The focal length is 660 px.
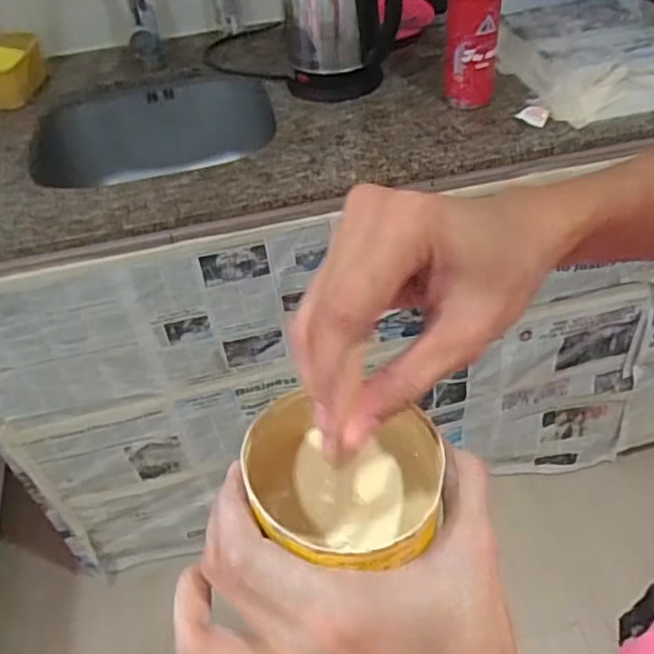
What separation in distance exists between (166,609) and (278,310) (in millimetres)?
775

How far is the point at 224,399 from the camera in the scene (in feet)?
3.802

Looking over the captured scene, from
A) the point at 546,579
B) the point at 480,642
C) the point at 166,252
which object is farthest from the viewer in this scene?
the point at 546,579

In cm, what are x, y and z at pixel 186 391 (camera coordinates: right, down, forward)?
(-23.5, 10.7, 112.5)

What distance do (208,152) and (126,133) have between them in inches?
6.01

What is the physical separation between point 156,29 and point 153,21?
0.018 m

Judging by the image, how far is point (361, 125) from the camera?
100.9cm

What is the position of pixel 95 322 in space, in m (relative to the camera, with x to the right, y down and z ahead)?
(-0.341, -0.007, 0.991)

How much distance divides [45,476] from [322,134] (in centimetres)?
77.6

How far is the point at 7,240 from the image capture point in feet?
2.845

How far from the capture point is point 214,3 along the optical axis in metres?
1.255

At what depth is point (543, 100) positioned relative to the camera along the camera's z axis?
1.014 m

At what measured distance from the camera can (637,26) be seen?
115.6 cm

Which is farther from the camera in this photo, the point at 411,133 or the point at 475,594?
the point at 411,133

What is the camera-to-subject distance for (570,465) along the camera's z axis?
5.197 ft

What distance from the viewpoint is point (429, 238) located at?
0.776ft

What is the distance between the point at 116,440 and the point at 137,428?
0.150ft

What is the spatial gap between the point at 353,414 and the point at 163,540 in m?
1.332

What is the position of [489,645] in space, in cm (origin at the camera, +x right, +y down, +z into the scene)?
(6.3, 12.2, 25.7)

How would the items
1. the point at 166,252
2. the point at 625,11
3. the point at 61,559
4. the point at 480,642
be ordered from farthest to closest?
the point at 61,559 > the point at 625,11 > the point at 166,252 > the point at 480,642

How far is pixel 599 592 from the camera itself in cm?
137.5

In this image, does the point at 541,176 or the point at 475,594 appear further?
the point at 541,176

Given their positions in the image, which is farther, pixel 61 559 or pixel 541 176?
pixel 61 559
